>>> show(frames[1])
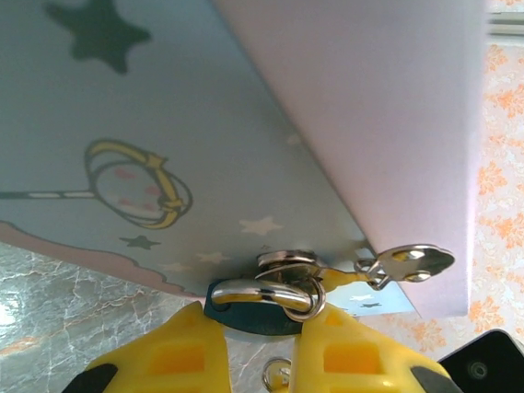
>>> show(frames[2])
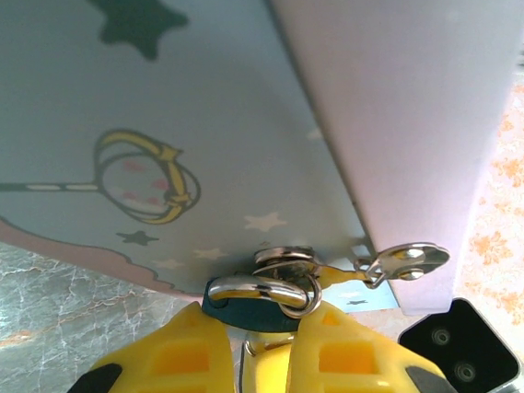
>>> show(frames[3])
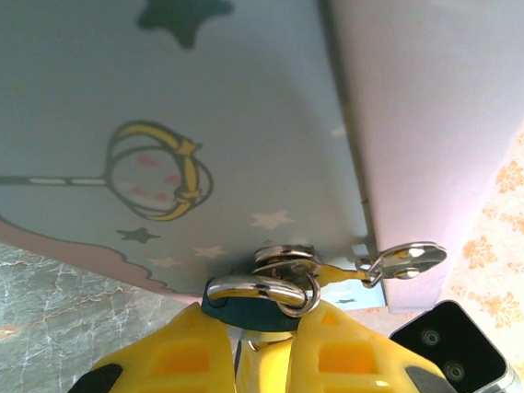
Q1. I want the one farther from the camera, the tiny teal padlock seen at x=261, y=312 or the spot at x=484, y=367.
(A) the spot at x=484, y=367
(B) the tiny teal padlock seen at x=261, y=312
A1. A

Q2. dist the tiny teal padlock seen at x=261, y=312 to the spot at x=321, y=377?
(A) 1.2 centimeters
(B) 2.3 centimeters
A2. B

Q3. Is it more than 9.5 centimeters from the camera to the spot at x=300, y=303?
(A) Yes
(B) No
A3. B

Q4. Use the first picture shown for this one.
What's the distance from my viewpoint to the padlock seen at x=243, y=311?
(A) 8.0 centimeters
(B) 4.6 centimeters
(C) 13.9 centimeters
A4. A

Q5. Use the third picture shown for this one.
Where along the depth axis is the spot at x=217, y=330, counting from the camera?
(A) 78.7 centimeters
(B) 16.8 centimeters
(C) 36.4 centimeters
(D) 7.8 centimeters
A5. D

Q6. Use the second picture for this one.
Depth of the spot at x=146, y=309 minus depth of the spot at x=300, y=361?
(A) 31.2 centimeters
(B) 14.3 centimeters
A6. B

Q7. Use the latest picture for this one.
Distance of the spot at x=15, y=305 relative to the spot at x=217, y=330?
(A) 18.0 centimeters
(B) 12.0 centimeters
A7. B

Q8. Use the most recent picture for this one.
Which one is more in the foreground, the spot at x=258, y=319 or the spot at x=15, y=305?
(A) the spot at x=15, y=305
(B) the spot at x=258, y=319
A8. B

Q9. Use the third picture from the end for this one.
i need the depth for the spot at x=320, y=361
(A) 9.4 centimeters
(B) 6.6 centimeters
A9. B

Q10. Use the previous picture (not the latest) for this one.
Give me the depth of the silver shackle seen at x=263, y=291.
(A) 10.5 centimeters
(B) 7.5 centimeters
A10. B

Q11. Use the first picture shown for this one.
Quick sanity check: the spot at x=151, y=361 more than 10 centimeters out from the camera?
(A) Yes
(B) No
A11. B

